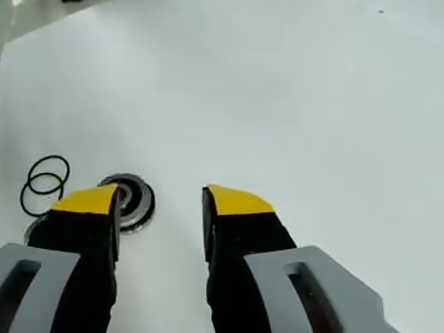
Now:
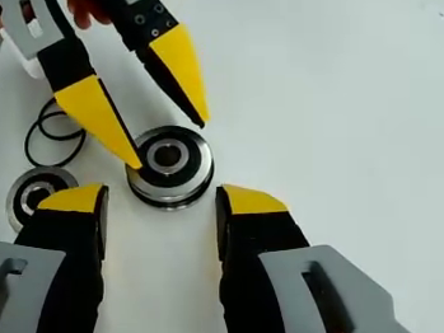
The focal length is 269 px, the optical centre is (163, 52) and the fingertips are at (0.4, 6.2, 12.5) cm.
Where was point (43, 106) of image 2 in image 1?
[30, 169]
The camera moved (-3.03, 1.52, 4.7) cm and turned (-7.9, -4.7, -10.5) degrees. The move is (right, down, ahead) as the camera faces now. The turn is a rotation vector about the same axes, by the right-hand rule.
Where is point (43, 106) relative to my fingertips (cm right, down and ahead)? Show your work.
Match in image 1: (30, 169)
Lens distortion: too large to triangulate
Estimated depth ~ 17.5 cm
Right of the camera ~ -8.5 cm
Down from the camera ~ 3.8 cm
Offset = (right, down, depth) - fingertips = (-8.5, 3.8, 17.5) - (0.4, 6.2, 12.5) = (-8.9, -2.4, 5.0) cm
If I closed now, would that point be between the fingertips? no
